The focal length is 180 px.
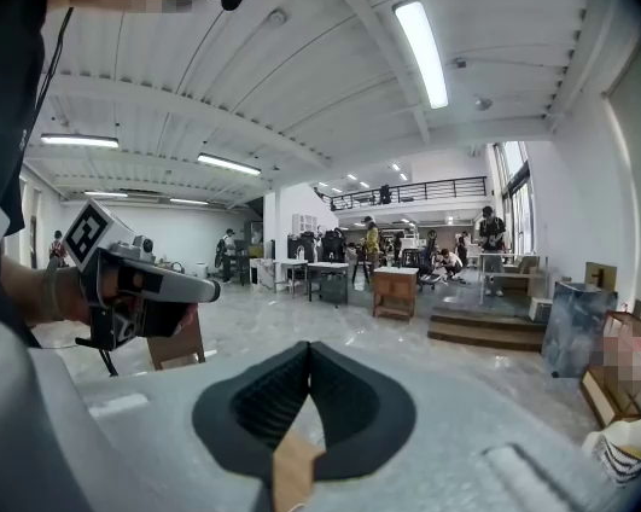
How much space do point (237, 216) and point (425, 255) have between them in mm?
5943

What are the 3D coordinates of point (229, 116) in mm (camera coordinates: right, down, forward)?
(-1146, -1813, 1841)

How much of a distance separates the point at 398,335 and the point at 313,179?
3369 millimetres

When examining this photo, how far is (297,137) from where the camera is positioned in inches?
103.58

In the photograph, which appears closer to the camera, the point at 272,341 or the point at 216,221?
the point at 272,341

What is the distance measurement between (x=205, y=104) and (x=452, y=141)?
11.131ft

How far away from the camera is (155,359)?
106.2cm

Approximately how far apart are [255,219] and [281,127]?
15.050 ft

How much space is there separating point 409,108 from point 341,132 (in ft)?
3.799

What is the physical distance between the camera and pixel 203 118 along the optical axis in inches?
65.43

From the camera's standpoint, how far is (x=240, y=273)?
5093 millimetres

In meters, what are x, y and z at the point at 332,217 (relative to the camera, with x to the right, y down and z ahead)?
(0.425, -1.313, 6.216)

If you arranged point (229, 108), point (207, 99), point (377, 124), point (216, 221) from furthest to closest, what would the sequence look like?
point (216, 221)
point (377, 124)
point (229, 108)
point (207, 99)

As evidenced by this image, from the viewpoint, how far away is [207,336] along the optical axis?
2.017 meters

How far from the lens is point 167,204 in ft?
14.801

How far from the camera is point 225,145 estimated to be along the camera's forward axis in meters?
2.636

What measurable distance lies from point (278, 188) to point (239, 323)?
3357 mm

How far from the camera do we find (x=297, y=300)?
3770 millimetres

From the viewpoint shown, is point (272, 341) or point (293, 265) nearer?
point (272, 341)

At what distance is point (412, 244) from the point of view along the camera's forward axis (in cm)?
475.4

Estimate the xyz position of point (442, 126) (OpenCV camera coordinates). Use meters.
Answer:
(1.883, -1.940, 2.147)

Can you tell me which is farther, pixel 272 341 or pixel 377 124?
pixel 377 124

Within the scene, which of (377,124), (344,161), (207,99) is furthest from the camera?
(344,161)
